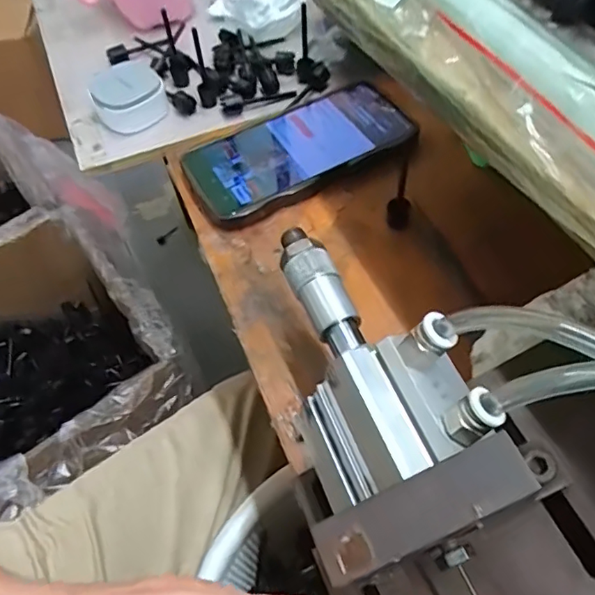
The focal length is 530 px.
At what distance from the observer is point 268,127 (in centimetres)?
38.9

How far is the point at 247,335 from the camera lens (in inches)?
12.37

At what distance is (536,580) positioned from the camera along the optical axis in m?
0.202

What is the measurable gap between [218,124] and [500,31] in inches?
10.27

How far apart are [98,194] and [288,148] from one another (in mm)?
757

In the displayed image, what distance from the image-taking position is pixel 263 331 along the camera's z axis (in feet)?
1.029

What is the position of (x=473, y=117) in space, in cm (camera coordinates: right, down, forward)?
(7.1, -7.3, 21.2)

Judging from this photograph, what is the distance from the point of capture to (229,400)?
0.479m

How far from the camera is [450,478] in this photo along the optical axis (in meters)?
0.163

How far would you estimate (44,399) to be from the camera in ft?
2.346

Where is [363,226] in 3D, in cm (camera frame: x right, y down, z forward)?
(4.5, -4.8, 35.7)

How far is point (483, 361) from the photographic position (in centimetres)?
19.4

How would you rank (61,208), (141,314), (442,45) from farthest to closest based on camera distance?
(61,208) → (141,314) → (442,45)

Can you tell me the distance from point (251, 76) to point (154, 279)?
91.5cm

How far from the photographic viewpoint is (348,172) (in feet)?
1.216

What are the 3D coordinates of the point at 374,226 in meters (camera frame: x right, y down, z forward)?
(0.052, -0.048, 0.356)

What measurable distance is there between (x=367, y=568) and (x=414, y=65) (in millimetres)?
202

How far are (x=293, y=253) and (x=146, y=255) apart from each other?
1.081 meters

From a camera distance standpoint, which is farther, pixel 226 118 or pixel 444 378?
pixel 226 118

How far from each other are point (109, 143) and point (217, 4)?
189 mm

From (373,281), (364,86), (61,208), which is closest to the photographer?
(373,281)

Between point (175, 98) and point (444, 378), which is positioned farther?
point (175, 98)

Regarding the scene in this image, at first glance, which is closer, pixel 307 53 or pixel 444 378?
pixel 444 378
